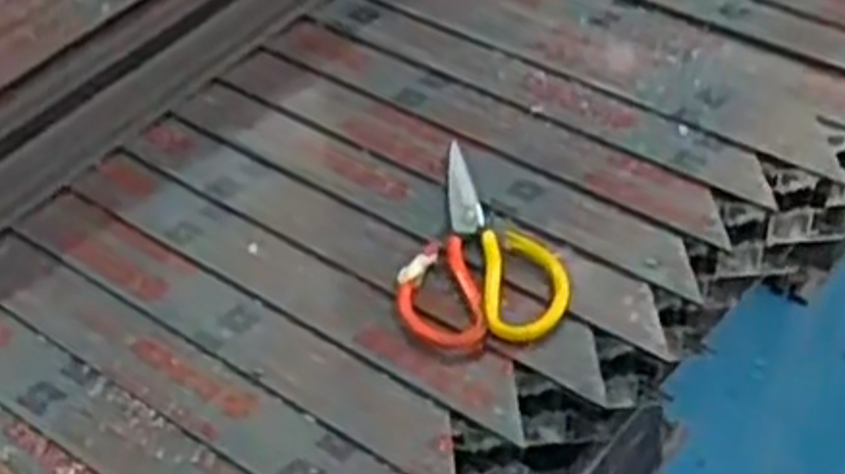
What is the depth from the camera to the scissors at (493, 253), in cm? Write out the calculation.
Edges: (457, 140), (457, 354)
Real size across the view ≈ 15.1 cm
Size in the image = 354 - 140 = 214 px
Focal length ≈ 1220 px
Distance from the camera = focal length * real size / size in the image = 1220 * 15.1 / 214 = 86.1 cm
